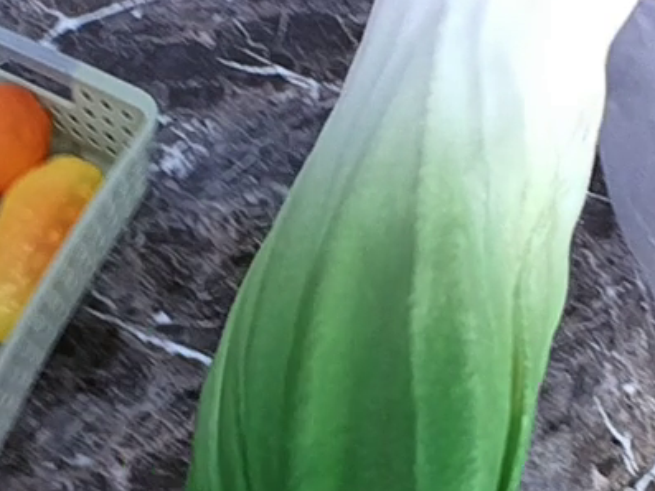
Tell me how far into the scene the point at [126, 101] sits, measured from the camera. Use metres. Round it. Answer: Maybe 0.29 metres.
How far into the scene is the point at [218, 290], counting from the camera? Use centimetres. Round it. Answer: I'd estimate 35 centimetres.
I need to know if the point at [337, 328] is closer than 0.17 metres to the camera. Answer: yes
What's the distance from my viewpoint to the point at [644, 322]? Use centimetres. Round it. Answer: I'd estimate 42 centimetres.
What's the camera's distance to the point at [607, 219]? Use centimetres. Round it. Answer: The point at [607, 219] sits about 45 centimetres away.
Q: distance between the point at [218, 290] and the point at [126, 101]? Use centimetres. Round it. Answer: Somewhere around 13 centimetres.
